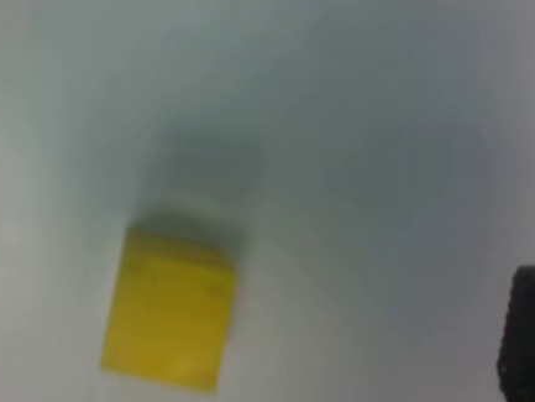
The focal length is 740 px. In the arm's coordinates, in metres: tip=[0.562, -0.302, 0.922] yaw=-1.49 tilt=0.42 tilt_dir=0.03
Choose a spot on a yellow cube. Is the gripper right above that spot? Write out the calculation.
Yellow cube: at (176, 286)
Where the gripper would land: (159, 225)
Error right in the image ≈ 0.004 m
Error up in the image ≈ -0.016 m
Image right, in the arm's axes = (cos(yaw), sin(yaw)) = (cos(-1.49), sin(-1.49)) = (0.081, -0.997)
Image up, in the arm's axes = (-sin(yaw), cos(yaw)) = (0.997, 0.081)
Move = error right * image right + error up * image up = 0.004 * (0.081, -0.997) + (-0.016) * (0.997, 0.081) = (-0.016, -0.005) m
New position = tip + move = (0.562, -0.302) + (-0.016, -0.005) = (0.546, -0.307) m
Length of the move = sqrt((-0.016)^2 + (-0.005)^2) = 0.017 m
Lined up (within 0.02 m)? 0.017 < 0.02, so yes
